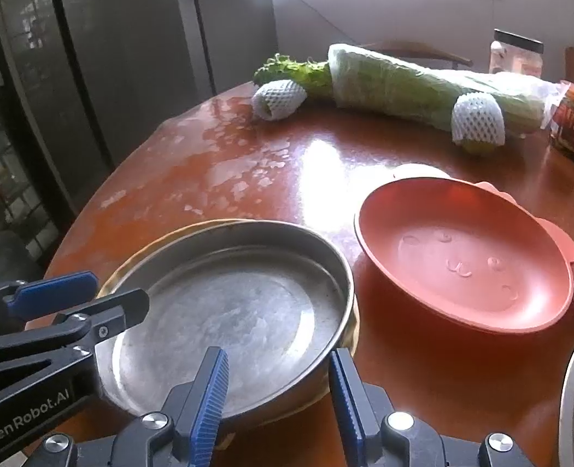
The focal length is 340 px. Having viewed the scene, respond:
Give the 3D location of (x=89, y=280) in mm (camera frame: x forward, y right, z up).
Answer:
(168, -112, -24)

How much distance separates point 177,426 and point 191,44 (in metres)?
0.922

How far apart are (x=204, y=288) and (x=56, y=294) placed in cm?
8.5

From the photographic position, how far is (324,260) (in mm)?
177

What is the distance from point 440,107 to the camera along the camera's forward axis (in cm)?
35.4

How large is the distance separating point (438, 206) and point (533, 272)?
0.090 m

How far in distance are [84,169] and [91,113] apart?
0.306m

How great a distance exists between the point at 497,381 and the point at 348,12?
54.58 inches

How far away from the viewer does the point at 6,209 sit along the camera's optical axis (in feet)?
3.976

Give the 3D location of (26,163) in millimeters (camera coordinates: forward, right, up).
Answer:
(1284, -1280, 388)

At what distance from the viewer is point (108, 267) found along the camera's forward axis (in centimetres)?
24.2

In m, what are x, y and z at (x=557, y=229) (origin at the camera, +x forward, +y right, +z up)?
(0.193, 0.202, 0.010)

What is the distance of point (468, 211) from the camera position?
0.772 ft

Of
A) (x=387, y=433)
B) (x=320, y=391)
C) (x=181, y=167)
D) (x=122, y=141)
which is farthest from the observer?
(x=122, y=141)

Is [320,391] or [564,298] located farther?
[564,298]

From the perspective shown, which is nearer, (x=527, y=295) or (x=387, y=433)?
(x=387, y=433)

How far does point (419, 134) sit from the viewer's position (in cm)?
37.1

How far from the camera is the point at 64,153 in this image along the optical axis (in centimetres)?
119.4

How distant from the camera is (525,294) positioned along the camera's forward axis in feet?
0.587

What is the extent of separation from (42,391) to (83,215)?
288 millimetres

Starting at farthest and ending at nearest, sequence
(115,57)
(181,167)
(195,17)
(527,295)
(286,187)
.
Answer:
(115,57), (195,17), (181,167), (286,187), (527,295)

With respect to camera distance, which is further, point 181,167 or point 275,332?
point 181,167

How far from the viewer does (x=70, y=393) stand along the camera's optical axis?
0.076m
